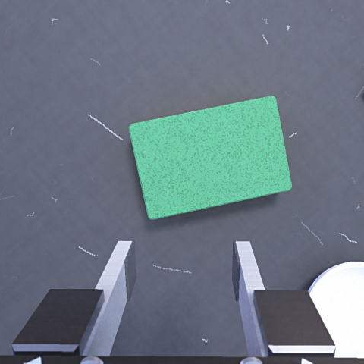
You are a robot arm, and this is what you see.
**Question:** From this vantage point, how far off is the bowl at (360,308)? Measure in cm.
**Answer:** about 29.3 cm

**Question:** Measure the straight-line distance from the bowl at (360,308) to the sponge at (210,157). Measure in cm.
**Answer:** about 18.4 cm

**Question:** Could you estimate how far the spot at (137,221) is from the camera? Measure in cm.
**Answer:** about 28.7 cm

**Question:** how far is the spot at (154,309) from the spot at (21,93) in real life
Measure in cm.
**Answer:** about 20.1 cm

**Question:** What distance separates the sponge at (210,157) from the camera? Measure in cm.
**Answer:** about 25.4 cm

